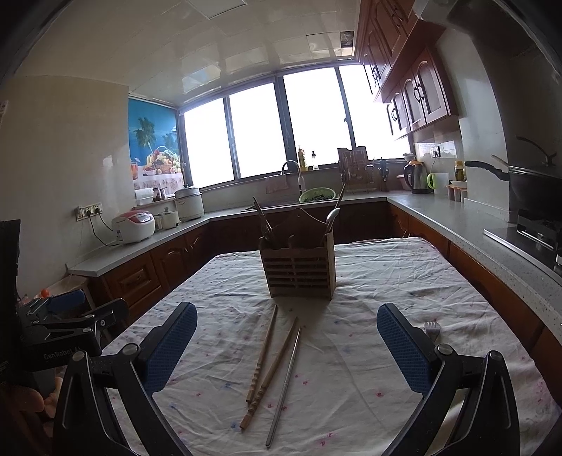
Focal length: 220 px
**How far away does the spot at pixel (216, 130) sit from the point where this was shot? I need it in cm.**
approx. 227 cm

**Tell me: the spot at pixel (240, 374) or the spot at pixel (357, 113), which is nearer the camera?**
the spot at pixel (240, 374)

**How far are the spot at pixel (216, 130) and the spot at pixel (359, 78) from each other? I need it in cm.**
approx. 176 cm

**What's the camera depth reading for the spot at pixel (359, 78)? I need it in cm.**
approx. 175 cm

